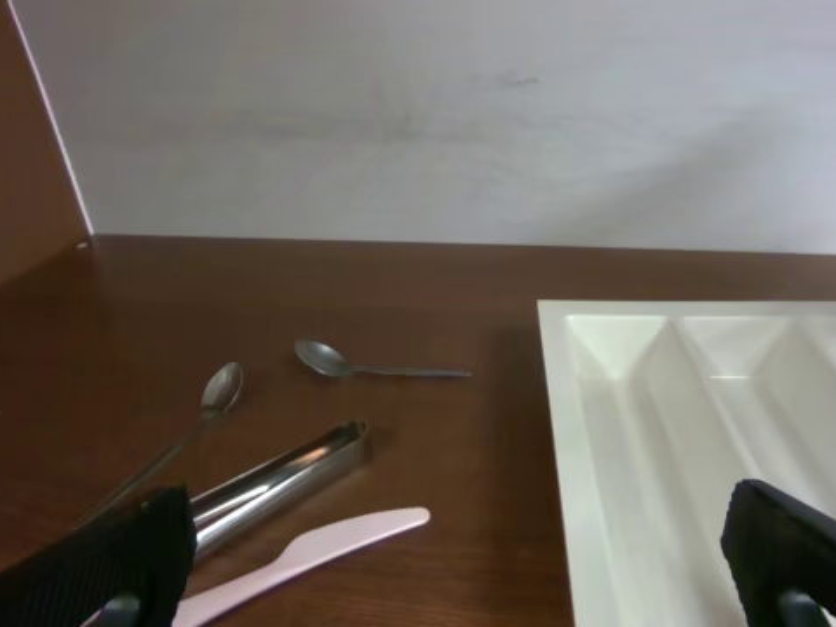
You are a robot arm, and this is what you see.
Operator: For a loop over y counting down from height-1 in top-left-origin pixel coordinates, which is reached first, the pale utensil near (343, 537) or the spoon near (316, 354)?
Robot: the pale utensil
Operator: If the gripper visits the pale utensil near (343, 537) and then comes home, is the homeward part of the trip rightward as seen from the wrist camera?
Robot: yes
